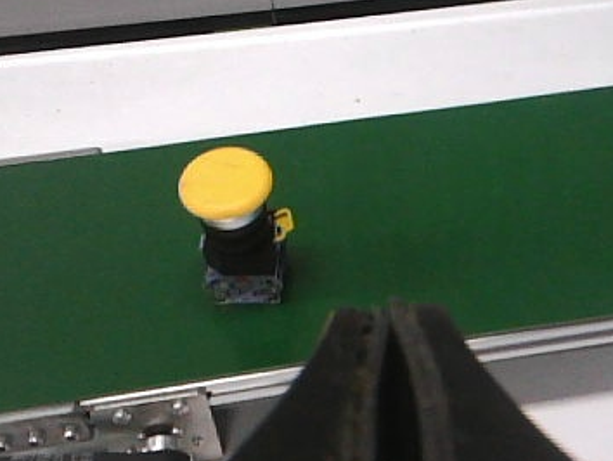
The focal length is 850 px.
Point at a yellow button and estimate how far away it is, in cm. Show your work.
Pixel: (225, 184)
Endpoints: (179, 184), (272, 184)
Size in pixels = 272 - 179 = 93 px
True size ~ 3.9 cm
Depth = focal length * true size / size in pixels = 850 * 3.9 / 93 = 35.6 cm
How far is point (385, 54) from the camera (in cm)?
61.1
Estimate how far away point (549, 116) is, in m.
0.466
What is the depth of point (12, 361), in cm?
37.5
